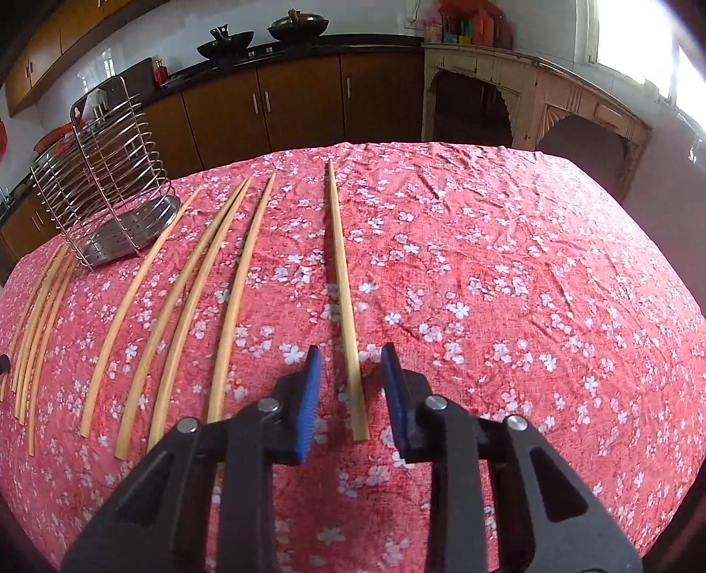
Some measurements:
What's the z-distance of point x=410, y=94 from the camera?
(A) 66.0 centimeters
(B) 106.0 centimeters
(B)
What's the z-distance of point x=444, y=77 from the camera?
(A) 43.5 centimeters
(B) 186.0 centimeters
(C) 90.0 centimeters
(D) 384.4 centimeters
(C)
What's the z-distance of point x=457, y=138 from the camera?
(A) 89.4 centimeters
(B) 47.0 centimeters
(A)
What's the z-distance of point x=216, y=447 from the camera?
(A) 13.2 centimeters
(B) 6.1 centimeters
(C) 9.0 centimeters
(B)
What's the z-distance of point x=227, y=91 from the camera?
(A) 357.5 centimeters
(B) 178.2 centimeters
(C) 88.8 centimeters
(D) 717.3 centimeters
(C)
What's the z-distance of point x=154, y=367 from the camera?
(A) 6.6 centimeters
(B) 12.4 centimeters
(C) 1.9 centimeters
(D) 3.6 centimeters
(B)
